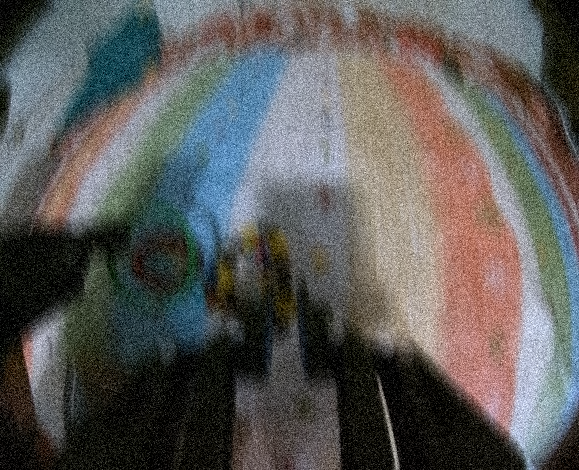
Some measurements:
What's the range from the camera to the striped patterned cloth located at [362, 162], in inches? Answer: ~8.1 inches
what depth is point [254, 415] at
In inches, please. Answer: ~4.8 inches
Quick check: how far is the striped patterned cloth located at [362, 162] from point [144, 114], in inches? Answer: ~16.3 inches
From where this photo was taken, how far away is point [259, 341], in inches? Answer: ~2.9 inches
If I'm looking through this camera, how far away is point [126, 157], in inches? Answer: ~10.3 inches
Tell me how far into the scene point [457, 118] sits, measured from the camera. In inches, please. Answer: ~9.8 inches
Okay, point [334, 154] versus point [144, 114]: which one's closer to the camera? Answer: point [334, 154]
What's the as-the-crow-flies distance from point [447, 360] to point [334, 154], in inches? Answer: ~8.6 inches
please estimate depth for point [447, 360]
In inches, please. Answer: ~4.9 inches
